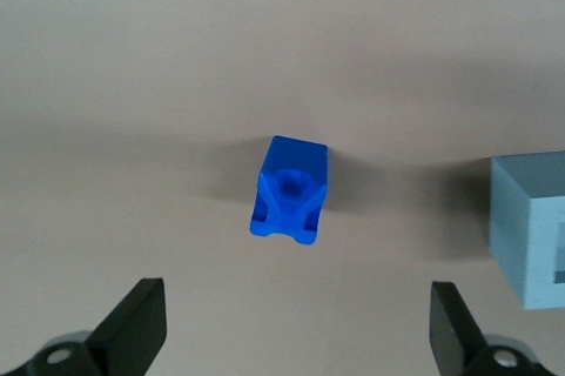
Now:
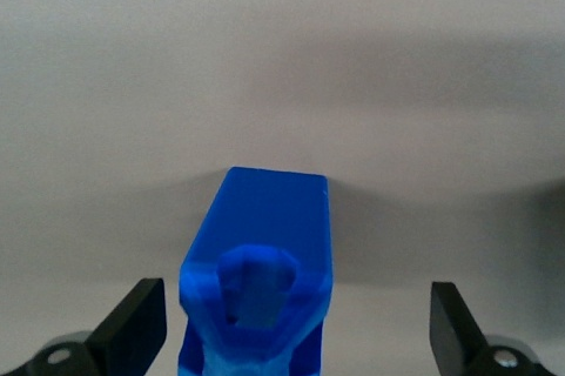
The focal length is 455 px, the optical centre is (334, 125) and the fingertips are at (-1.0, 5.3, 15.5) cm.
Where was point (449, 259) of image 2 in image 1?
[391, 202]
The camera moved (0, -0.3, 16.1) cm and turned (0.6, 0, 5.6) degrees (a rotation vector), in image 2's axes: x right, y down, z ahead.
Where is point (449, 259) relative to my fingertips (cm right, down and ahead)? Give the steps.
In image 1: (391, 202)
Lens distortion: small
With the camera's turn undone = (391, 202) rotated by (-0.6, 0, -5.6) degrees = (399, 201)
Parallax in y = 201 − 259 = -58 px
Pixels from centre = 201 − 125 = 76 px
Depth = (focal length × move down − pixels from centre × move ahead) ÷ parallax = (455 × (-0.3) − 76 × 16.1) ÷ (-58) = (-136.5 − 1223.6) ÷ (-58) = -1360.1 ÷ (-58) = 23.4 cm
Right of the camera = (x − centre x) × depth ÷ focal length = (449 − 334) × 23.4 ÷ 455 = 5.9 cm
Down from the camera = (y − centre y) × depth ÷ focal length = (259 − 125) × 23.4 ÷ 455 = 6.9 cm
Offset = (right, down, depth) − fingertips = (5.9, 6.9, 23.4) − (-1.0, 5.3, 15.5) = (6.9, 1.6, 7.9) cm
Between the fingers? no
